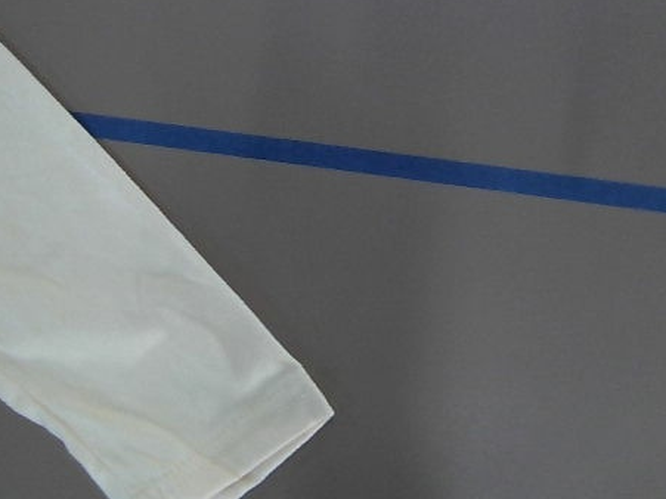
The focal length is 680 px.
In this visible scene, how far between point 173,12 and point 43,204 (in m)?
0.10

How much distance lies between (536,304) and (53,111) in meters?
0.22

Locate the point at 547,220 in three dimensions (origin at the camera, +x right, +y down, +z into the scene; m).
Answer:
(0.086, -0.012, 0.269)

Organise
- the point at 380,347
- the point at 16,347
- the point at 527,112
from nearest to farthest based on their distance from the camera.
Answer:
1. the point at 527,112
2. the point at 380,347
3. the point at 16,347

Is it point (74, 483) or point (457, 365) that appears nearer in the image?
point (457, 365)

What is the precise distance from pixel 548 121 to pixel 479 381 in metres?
0.11

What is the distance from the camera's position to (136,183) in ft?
0.97

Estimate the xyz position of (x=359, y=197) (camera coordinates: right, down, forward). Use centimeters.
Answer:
(1.1, -2.2, 28.0)

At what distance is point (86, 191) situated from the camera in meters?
0.30

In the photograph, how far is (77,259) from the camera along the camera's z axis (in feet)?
0.99

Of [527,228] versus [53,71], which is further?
[53,71]

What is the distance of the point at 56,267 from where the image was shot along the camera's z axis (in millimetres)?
303

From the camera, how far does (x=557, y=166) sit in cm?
26.6

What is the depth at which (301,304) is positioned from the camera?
290 millimetres

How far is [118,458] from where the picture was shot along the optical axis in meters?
0.31

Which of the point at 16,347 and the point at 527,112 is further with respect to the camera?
the point at 16,347

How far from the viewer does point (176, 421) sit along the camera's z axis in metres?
0.30

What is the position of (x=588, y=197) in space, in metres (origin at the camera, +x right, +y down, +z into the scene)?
(0.102, -0.021, 0.266)

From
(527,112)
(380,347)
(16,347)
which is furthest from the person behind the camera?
(16,347)

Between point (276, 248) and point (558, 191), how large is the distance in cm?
11.8

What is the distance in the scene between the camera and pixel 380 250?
281 mm

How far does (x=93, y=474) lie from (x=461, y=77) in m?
0.23

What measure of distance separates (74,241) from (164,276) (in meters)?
0.04
